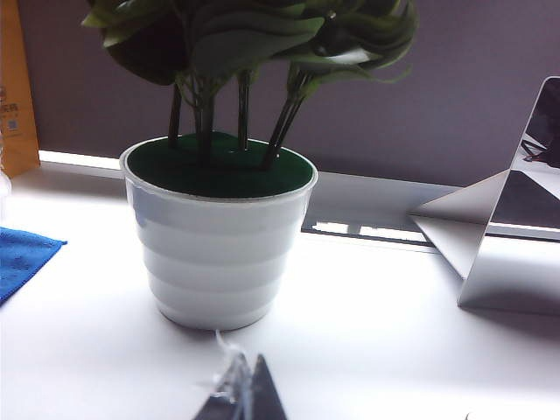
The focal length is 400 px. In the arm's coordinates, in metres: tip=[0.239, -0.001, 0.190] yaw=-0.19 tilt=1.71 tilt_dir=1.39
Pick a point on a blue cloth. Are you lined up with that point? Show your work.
Blue cloth: pixel (21, 258)
Spot straight below the gripper: below the picture
Error right in the picture ≈ -0.246 m
Error up in the picture ≈ 0.274 m
Picture right, in the arm's axes = (cos(yaw), sin(yaw)) = (cos(-0.19), sin(-0.19)) = (0.982, -0.189)
Picture up, in the arm's axes = (-sin(yaw), cos(yaw)) = (0.189, 0.982)
Move = error right × picture right + error up × picture up = -0.246 × (0.982, -0.189) + 0.274 × (0.189, 0.982) = (-0.190, 0.316) m
Target = tip + move = (0.239, -0.001) + (-0.190, 0.316) = (0.049, 0.315) m
Distance to move = √((-0.190)² + 0.316²) = 0.369 m
Lined up (within 0.02 m)? 0.369 ≥ 0.02, so no
